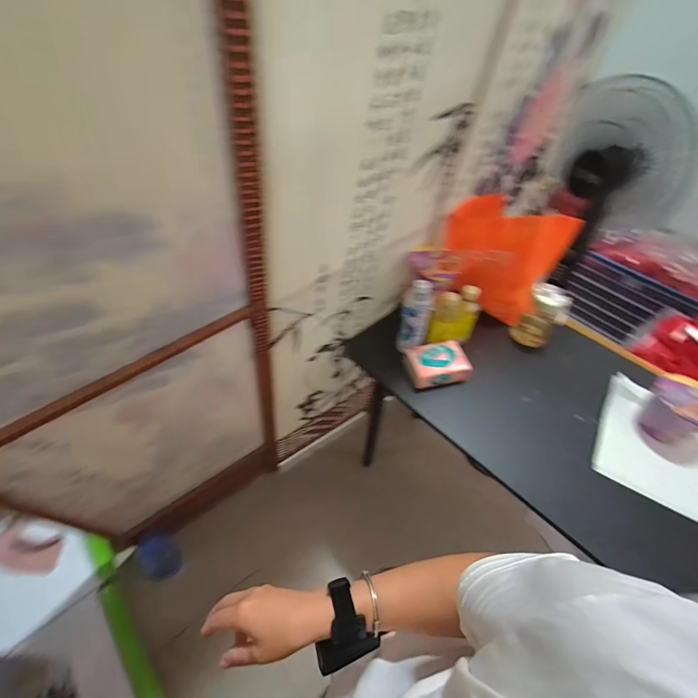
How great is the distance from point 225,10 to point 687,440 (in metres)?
1.10

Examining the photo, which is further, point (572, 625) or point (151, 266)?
point (151, 266)

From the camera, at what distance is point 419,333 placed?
0.93m

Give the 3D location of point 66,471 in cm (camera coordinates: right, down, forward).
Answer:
(-48.8, 21.2, 63.2)

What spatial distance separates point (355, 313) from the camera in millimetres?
961

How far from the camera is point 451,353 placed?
92.4cm

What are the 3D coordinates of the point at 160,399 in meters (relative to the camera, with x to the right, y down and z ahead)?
(-0.354, 0.095, 0.689)

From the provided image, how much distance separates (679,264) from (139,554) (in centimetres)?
246.7

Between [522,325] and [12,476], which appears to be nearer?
[12,476]

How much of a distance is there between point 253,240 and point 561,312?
0.80 meters

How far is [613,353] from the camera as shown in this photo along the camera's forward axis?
1006mm

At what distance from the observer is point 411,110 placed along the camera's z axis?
0.58m

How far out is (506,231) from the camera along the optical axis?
91.6cm

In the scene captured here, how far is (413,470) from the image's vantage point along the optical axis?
1407 millimetres

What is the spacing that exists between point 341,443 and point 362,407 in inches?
9.68

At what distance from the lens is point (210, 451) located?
1.00 metres

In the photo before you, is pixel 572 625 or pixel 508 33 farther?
pixel 508 33

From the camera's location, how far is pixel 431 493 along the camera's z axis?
137.9cm

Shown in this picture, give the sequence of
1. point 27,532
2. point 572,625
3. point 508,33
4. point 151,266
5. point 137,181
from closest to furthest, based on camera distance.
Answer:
point 572,625
point 137,181
point 151,266
point 508,33
point 27,532

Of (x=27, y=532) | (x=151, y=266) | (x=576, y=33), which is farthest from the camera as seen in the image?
(x=27, y=532)

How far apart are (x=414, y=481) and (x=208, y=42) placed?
4.526 feet

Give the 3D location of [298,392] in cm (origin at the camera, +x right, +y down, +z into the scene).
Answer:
(-15.0, 12.9, 109.7)

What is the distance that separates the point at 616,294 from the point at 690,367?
801 mm
